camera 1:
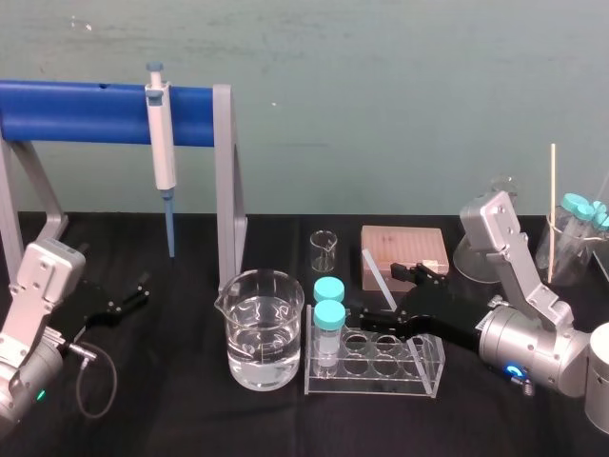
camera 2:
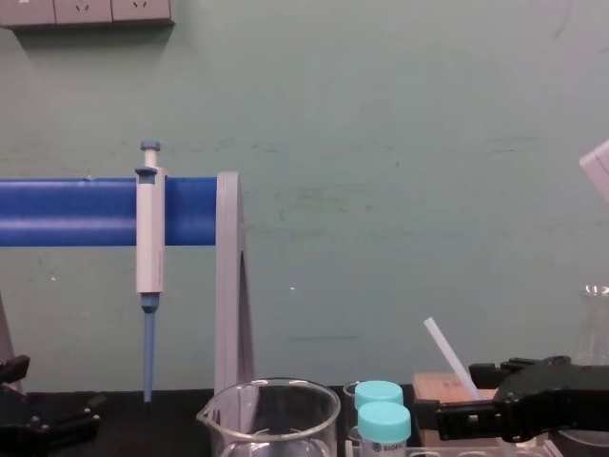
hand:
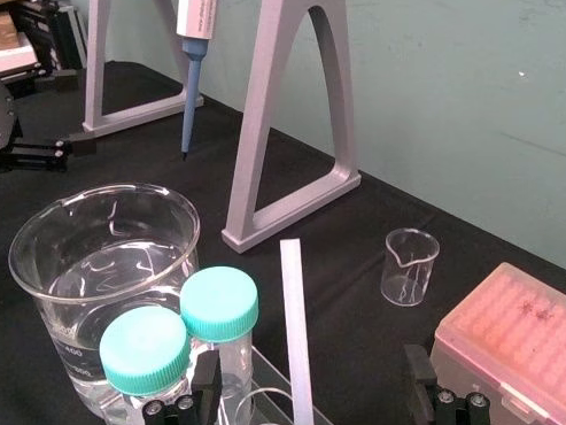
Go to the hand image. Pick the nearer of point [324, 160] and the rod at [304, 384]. Pretty sure it's the rod at [304, 384].
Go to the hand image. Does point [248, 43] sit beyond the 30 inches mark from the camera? yes
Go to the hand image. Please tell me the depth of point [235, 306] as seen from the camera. Roughly 7.6 inches.
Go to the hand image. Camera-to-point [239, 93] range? Somewhere near 41.1 inches.
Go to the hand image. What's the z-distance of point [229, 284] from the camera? That's 8.0 inches.
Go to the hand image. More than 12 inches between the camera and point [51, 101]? yes
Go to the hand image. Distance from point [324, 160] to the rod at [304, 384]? Straight line: 15.2 inches.
